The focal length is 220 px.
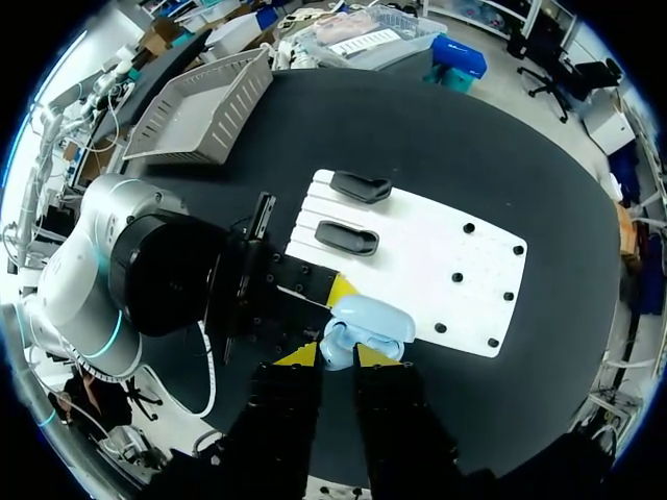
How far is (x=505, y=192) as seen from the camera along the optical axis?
0.23m

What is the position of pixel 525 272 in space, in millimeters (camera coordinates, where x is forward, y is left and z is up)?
(218, -255, -15)

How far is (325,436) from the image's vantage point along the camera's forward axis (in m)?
0.24

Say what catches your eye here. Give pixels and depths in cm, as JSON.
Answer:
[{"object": "earbud case", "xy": [368, 321], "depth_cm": 11.0}]

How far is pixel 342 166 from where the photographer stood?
0.883ft

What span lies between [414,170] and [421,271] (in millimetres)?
130

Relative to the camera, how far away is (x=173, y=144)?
342 millimetres

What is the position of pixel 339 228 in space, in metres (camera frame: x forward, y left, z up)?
(0.229, -0.001, 0.035)

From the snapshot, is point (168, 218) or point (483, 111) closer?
point (168, 218)

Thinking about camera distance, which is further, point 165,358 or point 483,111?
point 165,358

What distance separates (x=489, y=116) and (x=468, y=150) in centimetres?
10.8

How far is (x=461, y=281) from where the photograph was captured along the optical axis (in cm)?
22.5

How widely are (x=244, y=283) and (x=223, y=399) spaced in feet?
0.92

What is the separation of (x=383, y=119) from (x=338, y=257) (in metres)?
0.21

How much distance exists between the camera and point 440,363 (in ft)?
0.75

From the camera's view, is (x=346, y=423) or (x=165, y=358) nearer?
(x=346, y=423)

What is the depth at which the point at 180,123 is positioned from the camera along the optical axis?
0.35 meters

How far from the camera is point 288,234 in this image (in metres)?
0.27
